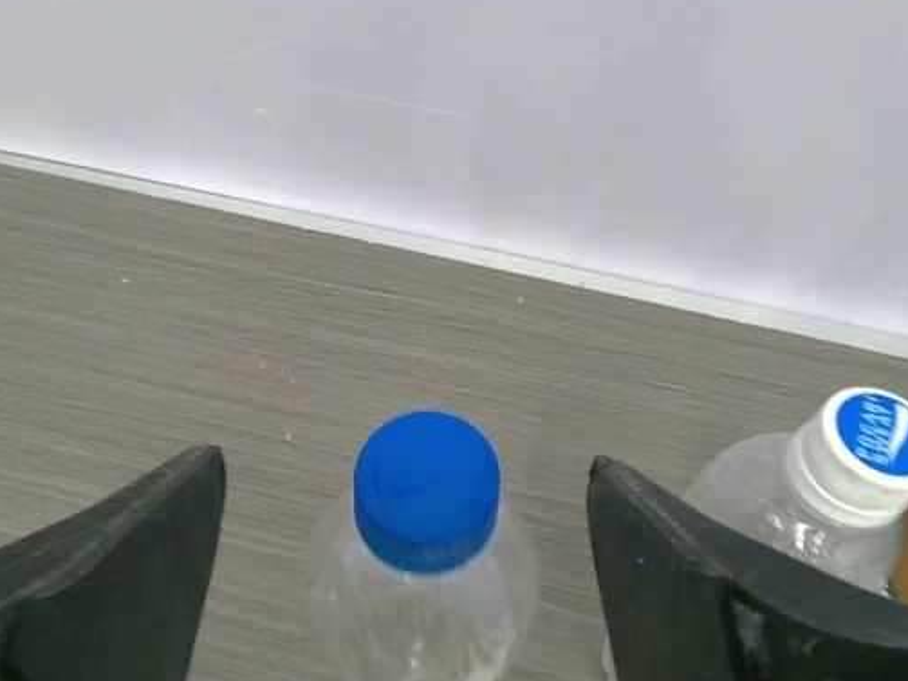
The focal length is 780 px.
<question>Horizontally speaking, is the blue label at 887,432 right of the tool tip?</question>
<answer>yes</answer>
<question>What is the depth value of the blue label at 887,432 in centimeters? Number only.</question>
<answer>19.4</answer>
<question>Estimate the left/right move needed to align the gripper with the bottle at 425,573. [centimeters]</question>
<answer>right by 0.5</answer>
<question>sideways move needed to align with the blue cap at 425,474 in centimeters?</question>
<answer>right by 0.5</answer>
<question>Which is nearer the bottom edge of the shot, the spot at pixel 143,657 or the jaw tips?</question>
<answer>the spot at pixel 143,657</answer>
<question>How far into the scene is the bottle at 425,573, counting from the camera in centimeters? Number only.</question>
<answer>16.0</answer>
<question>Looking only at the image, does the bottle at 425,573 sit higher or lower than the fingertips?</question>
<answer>lower</answer>
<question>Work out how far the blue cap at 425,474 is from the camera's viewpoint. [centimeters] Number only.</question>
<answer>15.3</answer>
